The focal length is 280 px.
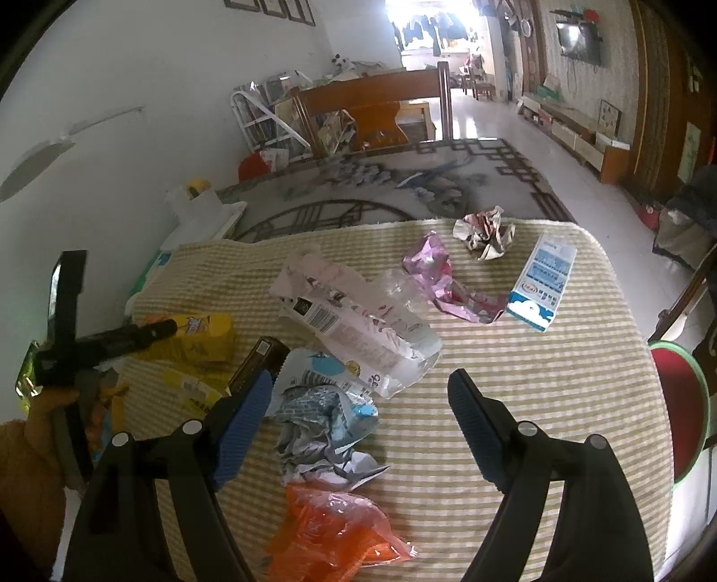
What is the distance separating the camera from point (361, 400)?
20.2 cm

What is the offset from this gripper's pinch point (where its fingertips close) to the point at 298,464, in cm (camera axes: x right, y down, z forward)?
(-4.4, 8.0, 3.8)

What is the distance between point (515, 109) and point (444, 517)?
4780 mm

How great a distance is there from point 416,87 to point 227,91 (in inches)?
30.95

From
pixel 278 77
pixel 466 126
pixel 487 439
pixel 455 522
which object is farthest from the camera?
pixel 466 126

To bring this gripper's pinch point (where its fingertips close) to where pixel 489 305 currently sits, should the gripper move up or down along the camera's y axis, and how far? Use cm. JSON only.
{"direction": "up", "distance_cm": 3.1}

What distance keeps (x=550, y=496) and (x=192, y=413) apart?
0.39 metres

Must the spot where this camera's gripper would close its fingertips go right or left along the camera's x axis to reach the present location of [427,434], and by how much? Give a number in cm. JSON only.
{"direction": "right", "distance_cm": 5.8}

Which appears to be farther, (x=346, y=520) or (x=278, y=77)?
(x=278, y=77)

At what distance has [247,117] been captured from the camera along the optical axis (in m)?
0.86

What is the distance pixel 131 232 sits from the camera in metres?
0.49

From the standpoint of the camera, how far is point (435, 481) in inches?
7.15

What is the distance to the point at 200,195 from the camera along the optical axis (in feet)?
1.50

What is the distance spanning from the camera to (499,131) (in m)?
2.38

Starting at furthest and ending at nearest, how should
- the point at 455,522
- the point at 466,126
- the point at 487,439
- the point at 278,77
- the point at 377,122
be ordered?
the point at 466,126 > the point at 278,77 > the point at 377,122 > the point at 455,522 > the point at 487,439

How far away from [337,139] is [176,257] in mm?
1224

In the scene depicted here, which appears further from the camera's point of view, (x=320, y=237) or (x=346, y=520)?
(x=320, y=237)

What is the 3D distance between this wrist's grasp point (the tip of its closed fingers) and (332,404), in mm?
85

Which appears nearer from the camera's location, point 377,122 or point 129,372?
point 129,372

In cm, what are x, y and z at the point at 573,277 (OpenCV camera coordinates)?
(26.4, -2.8, 26.1)

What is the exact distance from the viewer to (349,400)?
200mm

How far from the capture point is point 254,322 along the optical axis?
1.109 feet

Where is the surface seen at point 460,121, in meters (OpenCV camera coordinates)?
(1.264, -2.235, 2.734)

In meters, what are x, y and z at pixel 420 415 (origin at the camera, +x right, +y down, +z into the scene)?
(0.054, 0.101, 0.222)

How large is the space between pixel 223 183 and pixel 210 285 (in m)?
0.66

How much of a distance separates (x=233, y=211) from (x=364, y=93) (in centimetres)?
44.7

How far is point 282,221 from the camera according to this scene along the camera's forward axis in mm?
488
